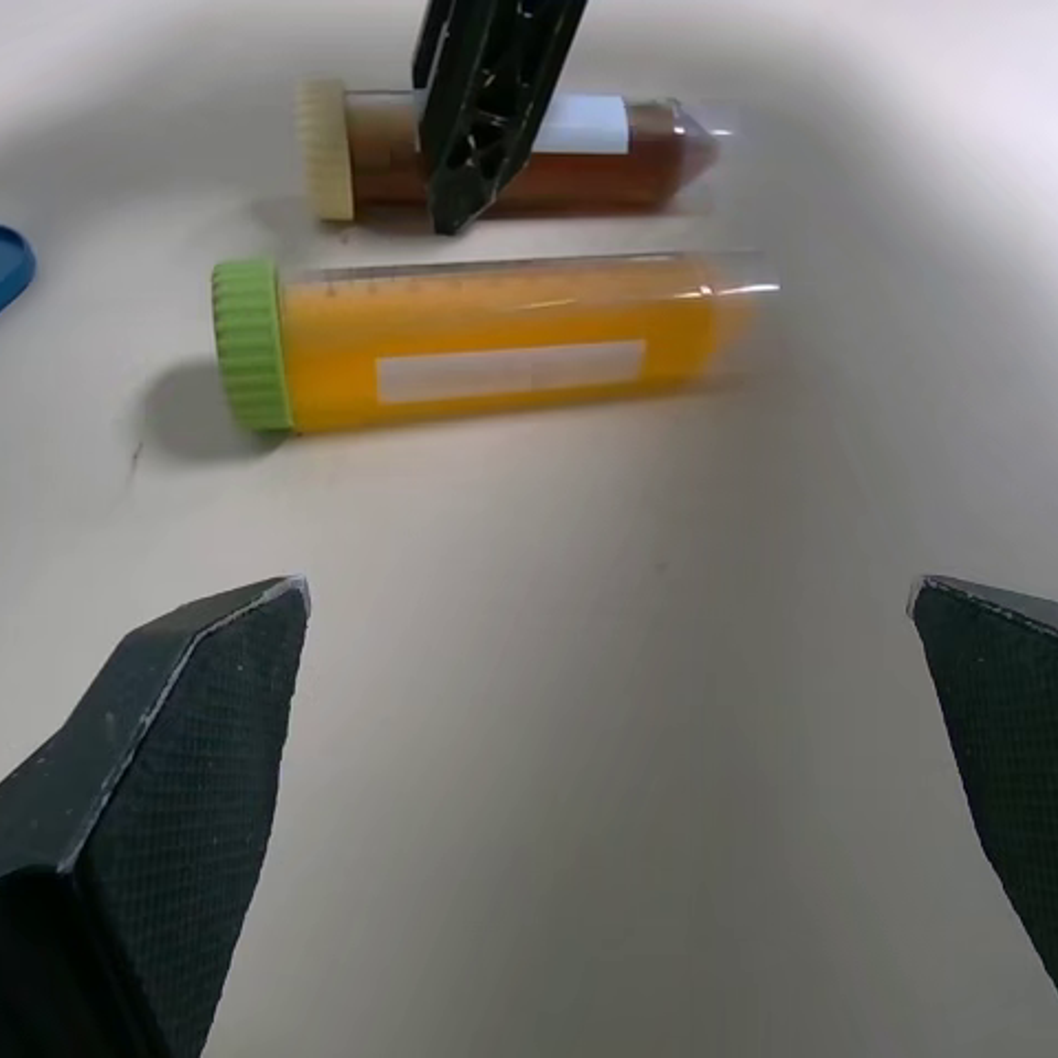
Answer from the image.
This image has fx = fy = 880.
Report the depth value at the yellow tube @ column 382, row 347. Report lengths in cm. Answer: It's about 17.1 centimeters away.
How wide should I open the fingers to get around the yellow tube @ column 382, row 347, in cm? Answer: I'd say 2.9 centimeters.
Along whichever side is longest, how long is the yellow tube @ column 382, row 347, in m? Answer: It comes to about 0.105 meters.
